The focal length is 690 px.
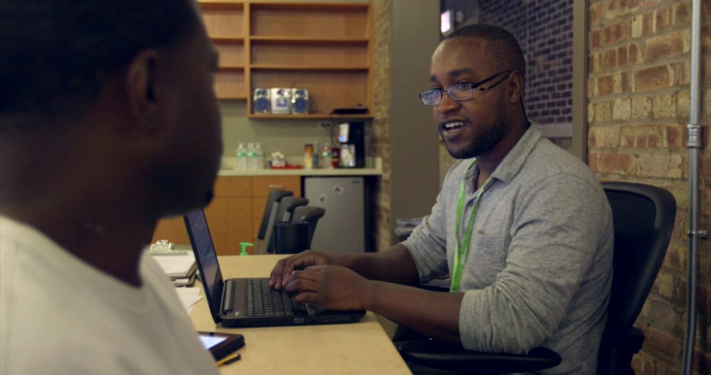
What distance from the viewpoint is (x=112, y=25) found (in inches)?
17.6

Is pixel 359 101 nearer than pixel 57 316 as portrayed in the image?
No

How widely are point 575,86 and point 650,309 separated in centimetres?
76

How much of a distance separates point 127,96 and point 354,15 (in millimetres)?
6372

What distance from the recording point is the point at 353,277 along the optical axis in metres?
1.44

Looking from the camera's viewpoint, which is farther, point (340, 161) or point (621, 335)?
point (340, 161)

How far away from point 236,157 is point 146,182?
20.1ft

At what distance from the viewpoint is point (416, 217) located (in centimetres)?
534

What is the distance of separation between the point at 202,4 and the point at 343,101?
1581 mm

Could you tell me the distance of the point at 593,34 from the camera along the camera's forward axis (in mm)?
2182

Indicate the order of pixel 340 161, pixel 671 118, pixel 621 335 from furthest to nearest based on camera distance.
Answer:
pixel 340 161
pixel 671 118
pixel 621 335

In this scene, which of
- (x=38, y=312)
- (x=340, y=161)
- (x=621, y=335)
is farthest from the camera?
(x=340, y=161)

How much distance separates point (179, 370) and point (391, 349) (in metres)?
0.77

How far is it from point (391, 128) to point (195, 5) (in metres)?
4.79

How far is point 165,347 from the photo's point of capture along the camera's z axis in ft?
1.68

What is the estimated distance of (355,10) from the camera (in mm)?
6613

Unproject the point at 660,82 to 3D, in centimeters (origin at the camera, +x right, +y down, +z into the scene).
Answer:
(82, -28, 186)

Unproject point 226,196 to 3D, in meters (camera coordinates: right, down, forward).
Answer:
(-1.08, 0.07, 5.77)

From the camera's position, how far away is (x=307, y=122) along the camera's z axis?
263 inches

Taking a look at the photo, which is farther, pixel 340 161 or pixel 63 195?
pixel 340 161

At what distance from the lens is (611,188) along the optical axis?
1555mm

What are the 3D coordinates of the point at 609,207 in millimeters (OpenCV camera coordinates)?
(535, 43, 1449)

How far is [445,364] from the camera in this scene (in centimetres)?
129
